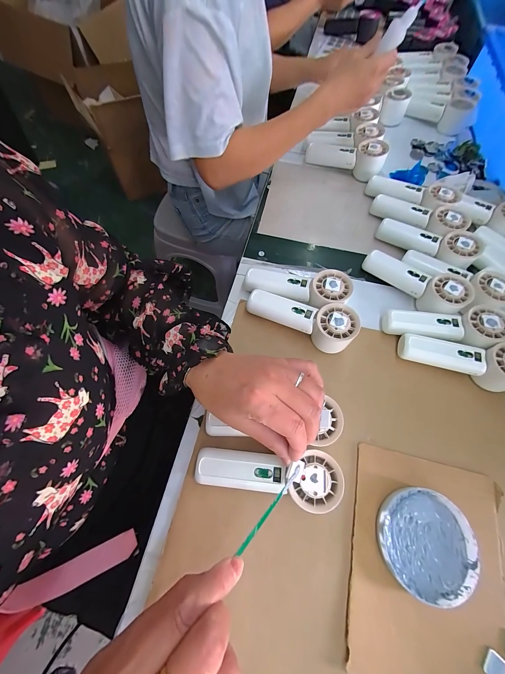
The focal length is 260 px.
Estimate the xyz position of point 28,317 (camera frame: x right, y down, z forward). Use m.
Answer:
(-0.150, -0.013, 0.172)

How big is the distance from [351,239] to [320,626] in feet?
1.739

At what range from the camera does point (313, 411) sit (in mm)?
230

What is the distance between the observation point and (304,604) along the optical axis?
264 mm

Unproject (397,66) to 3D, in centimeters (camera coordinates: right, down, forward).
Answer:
(36.4, -67.8, 64.3)

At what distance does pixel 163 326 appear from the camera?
0.292 m

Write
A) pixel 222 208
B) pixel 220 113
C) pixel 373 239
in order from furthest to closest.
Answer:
pixel 222 208 → pixel 373 239 → pixel 220 113

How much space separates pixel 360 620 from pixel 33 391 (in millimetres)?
368

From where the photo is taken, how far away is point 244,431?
25.5 cm

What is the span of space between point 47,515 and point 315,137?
0.738 meters

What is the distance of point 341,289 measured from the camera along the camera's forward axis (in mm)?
362

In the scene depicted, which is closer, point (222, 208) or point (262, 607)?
point (262, 607)

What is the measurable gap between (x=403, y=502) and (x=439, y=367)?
0.185 metres

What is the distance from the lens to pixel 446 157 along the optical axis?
22.69 inches

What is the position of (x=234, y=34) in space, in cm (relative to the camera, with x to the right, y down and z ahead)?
(-2.4, -42.2, 35.7)

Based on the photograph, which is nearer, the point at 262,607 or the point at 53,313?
the point at 53,313

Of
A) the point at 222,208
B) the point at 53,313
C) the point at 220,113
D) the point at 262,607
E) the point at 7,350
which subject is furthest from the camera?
the point at 222,208

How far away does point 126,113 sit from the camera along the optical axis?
1.076 meters

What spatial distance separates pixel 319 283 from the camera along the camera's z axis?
36.9 centimetres

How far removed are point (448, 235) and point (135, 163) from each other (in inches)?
54.23

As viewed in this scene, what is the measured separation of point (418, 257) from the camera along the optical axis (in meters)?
0.429

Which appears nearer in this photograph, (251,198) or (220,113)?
(220,113)

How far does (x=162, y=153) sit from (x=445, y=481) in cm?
76.5
